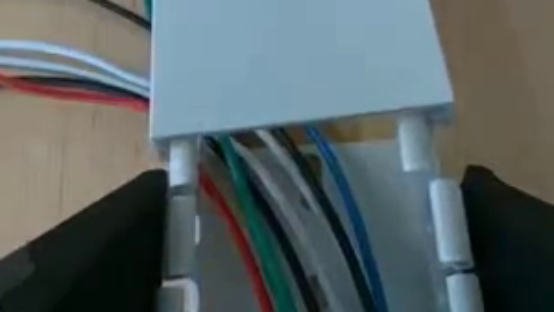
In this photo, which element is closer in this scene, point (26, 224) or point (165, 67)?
point (165, 67)

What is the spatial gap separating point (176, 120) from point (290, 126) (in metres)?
0.02

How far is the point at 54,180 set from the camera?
15.0 centimetres

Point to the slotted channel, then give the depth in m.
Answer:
(442, 242), 0.095 m

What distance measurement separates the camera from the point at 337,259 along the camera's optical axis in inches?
4.91

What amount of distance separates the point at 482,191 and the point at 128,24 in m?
0.11

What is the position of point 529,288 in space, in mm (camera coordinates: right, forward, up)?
(35, 86, -18)

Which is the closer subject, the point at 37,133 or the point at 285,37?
the point at 285,37

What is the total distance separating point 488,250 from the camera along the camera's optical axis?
0.314ft

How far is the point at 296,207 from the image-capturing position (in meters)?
0.12

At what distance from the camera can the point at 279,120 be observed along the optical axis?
0.10 meters

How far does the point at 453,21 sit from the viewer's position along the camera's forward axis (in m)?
0.15

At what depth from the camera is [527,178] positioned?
139 mm

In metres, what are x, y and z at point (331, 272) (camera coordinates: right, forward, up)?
(0.011, 0.123, -0.023)

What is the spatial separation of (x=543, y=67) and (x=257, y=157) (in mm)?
75

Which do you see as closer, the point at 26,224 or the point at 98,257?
the point at 98,257

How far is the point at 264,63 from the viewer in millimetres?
103

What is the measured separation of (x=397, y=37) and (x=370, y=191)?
38 millimetres
